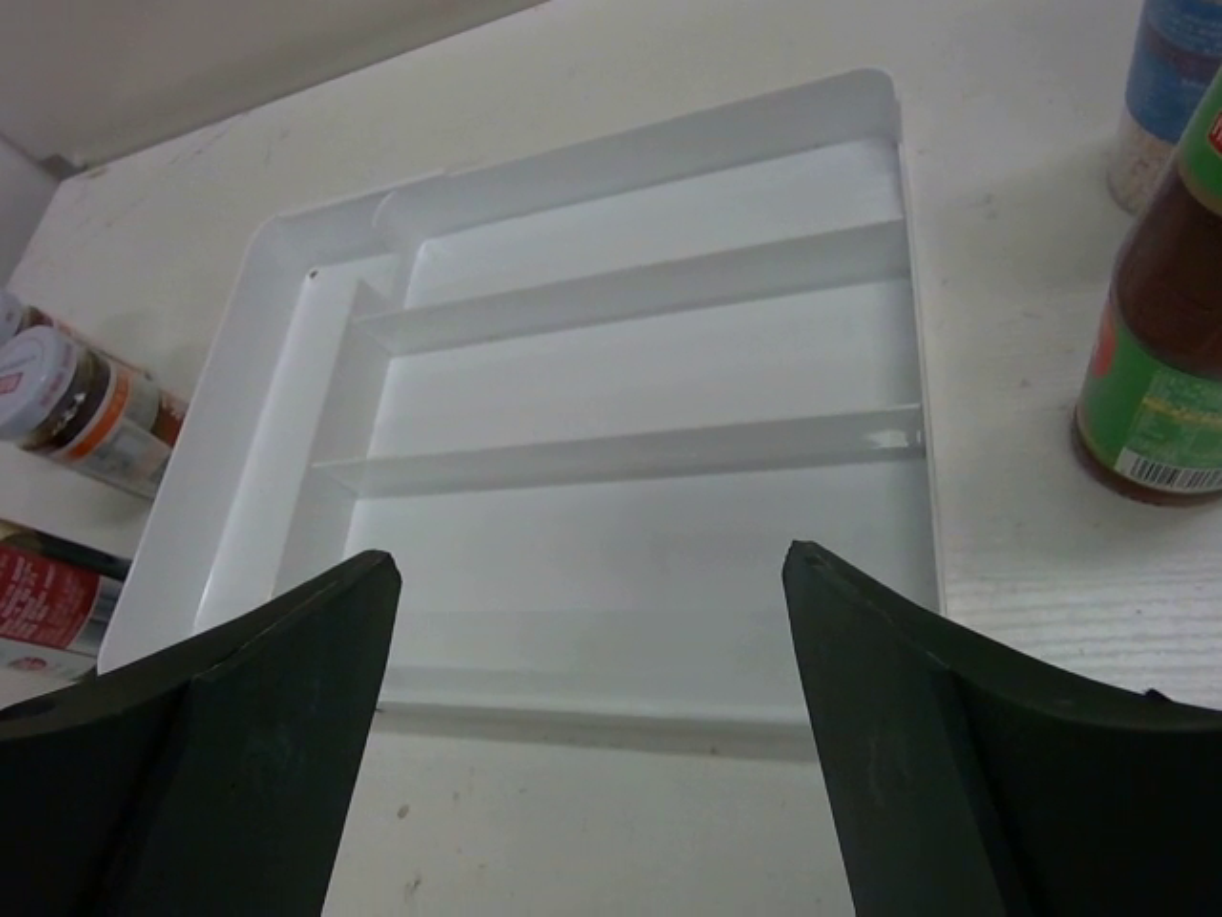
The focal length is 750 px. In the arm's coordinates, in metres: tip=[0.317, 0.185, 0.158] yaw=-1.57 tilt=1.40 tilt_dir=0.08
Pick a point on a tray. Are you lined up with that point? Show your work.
Tray: at (579, 377)
Spot straight below the gripper: (762, 697)
Gap right in the picture: about -0.068 m
Gap up in the picture: about 0.148 m
Picture right, in the arm's axes = (cos(yaw), sin(yaw)) = (cos(-1.57), sin(-1.57)) = (0.001, -1.000)
Picture up, in the arm's axes = (-sin(yaw), cos(yaw)) = (1.000, 0.001)
Move = gap right * picture right + gap up * picture up = -0.068 * (0.001, -1.000) + 0.148 * (1.000, 0.001) = (0.148, 0.068) m
Goal = tip + move = (0.317, 0.185) + (0.148, 0.068) = (0.465, 0.253) m
Distance to move = sqrt(0.148^2 + 0.068^2) = 0.163 m
Lined up (within 0.02 m)? 0.163 >= 0.02, so no
